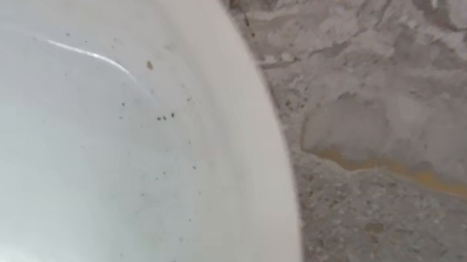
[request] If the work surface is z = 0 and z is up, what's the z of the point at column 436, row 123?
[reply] 0.0 cm
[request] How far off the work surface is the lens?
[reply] 11.3 cm
